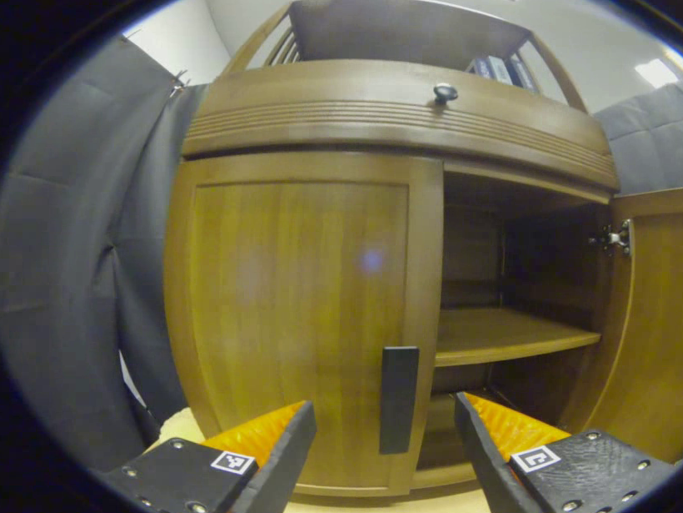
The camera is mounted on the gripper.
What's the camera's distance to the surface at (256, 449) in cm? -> 8.0
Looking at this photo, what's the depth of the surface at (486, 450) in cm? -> 6.6
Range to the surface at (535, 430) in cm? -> 6.8
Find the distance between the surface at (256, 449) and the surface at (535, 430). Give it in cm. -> 12.1
